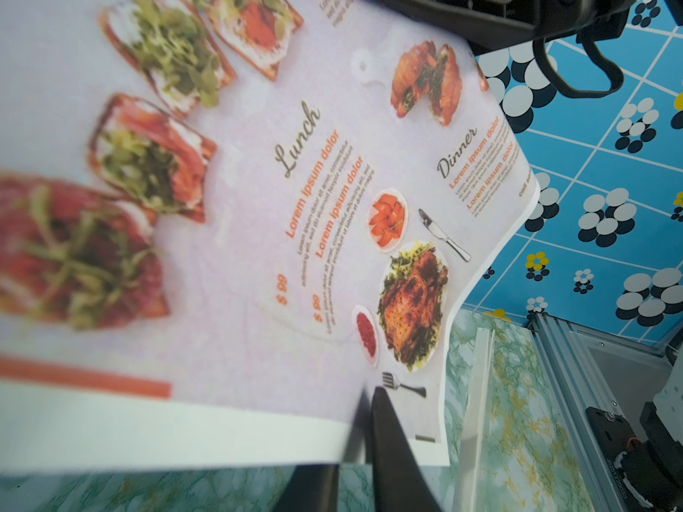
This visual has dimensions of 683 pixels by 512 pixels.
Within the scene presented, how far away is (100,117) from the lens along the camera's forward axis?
60mm

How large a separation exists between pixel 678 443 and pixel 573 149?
0.419 meters

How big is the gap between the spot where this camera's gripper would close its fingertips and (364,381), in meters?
0.008

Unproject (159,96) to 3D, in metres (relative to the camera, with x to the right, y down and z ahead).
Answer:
(-0.045, -0.037, 0.070)

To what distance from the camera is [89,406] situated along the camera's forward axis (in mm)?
48

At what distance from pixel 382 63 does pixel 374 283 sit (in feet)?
0.286

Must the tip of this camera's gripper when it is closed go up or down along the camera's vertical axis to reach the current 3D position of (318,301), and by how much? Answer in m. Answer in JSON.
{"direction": "up", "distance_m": 0.031}

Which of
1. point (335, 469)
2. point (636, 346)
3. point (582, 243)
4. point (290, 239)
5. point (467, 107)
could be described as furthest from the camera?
point (636, 346)

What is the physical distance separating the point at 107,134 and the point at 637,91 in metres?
0.665

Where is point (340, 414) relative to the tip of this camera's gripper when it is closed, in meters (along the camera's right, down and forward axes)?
(-0.003, -0.004, -0.015)

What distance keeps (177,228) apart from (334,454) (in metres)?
0.063

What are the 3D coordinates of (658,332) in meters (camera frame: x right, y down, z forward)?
(0.737, 0.168, 0.649)

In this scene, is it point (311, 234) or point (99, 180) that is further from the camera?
point (311, 234)

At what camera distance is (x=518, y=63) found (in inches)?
17.24

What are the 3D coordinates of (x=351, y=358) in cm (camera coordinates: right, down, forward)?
(0.4, 3.3, 10.3)

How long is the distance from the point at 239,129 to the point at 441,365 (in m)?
0.147

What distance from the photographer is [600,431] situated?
1.554ft

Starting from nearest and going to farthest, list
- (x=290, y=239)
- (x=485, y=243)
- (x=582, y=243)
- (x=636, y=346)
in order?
(x=290, y=239), (x=485, y=243), (x=582, y=243), (x=636, y=346)

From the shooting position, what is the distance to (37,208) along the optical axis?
52 mm

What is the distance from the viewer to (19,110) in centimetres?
5.2

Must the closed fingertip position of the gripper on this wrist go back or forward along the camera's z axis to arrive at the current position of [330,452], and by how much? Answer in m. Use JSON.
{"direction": "back", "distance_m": 0.028}

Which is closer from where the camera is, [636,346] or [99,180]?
[99,180]

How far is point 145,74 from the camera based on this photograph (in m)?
0.069

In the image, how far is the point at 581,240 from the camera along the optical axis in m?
0.572

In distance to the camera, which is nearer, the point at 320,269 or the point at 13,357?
the point at 13,357

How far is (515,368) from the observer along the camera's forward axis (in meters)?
0.553

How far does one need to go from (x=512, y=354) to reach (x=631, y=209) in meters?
0.341
